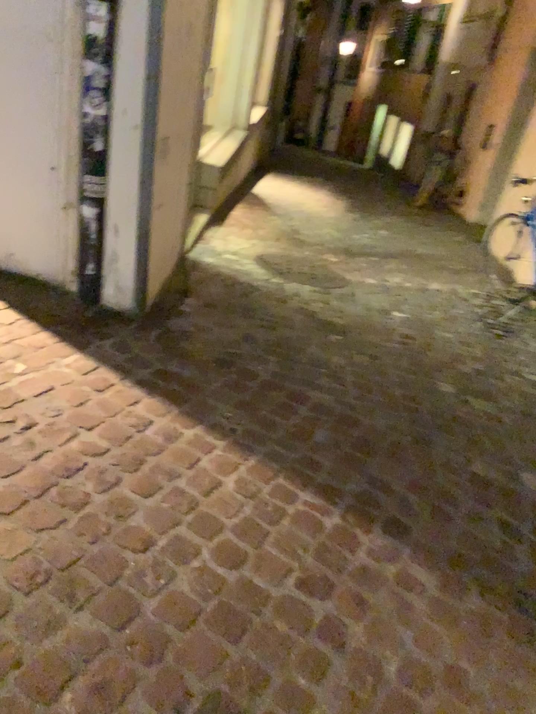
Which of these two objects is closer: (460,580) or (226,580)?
(226,580)

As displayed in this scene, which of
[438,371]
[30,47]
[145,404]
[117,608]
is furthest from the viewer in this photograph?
[438,371]

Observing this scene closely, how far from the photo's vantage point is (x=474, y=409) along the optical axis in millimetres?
2621

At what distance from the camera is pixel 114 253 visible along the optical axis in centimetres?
256

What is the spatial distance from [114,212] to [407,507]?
1.65 m

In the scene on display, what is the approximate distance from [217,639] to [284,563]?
0.30m

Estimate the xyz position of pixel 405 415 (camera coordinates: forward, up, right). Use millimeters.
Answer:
(2428, -273, 566)

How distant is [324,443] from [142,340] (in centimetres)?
91

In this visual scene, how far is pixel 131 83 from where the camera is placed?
225cm

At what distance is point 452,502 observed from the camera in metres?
1.98

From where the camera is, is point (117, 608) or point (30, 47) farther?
point (30, 47)

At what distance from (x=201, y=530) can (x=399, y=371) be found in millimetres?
1517

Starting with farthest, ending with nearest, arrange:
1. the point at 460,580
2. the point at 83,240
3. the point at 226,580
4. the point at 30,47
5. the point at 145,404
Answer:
the point at 83,240 > the point at 30,47 > the point at 145,404 > the point at 460,580 > the point at 226,580

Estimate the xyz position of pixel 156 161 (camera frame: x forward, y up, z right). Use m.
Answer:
(2.53, 0.80, -0.47)

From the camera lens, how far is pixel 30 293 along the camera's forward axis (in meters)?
2.63

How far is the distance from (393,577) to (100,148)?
6.33 feet

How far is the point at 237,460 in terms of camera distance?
6.31ft

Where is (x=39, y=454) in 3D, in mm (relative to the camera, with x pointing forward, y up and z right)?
(1736, -310, -670)

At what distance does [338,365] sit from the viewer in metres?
2.74

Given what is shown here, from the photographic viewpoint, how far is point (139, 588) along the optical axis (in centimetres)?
142

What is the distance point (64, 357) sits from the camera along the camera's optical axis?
2.24 m

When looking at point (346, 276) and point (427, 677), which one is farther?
point (346, 276)

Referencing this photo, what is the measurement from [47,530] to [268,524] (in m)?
0.60
